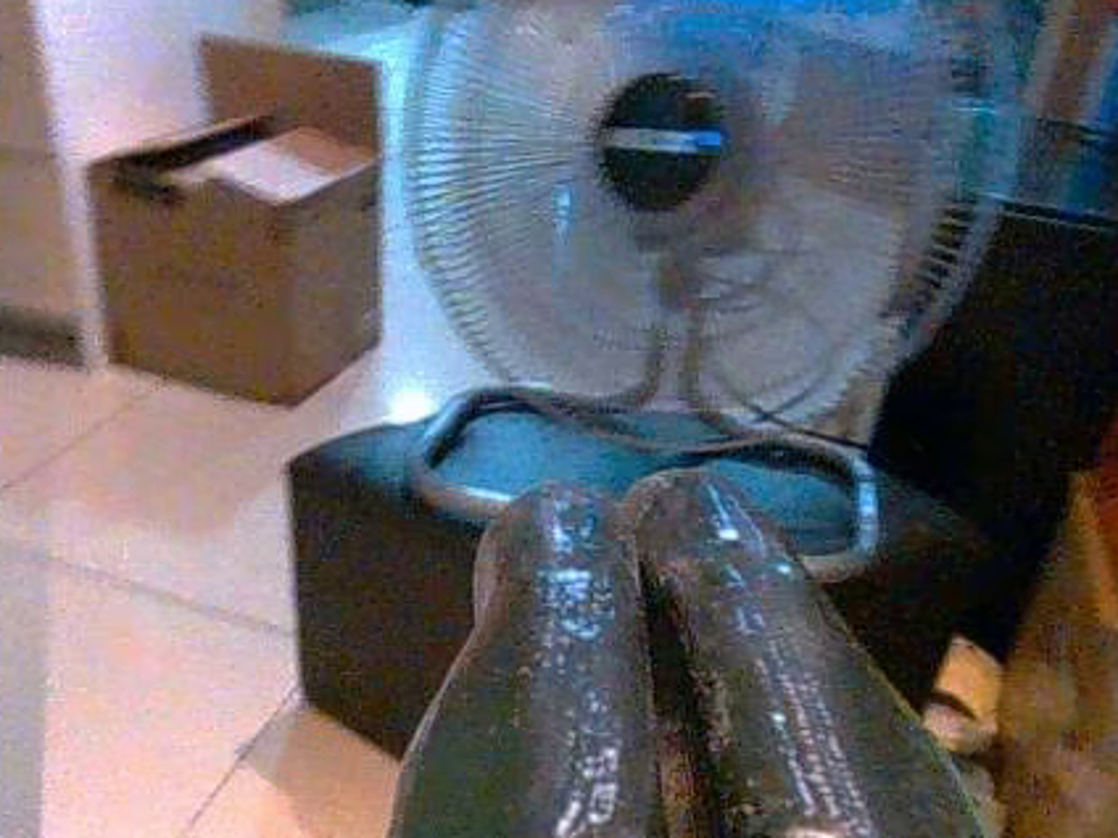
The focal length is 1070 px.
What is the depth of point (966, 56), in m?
0.686
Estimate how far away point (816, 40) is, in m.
0.705
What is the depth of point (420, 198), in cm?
82.4
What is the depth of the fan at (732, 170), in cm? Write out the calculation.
Physical span ≈ 43.1 cm
Edge pixels: (407, 179), (1008, 164)
Apparent span = √((1008 - 407)² + (179 - 164)²) = 601 px
Distance from the camera = focal length · physical span / apparent span = 1070 · 43.1 / 601 = 76.7 cm
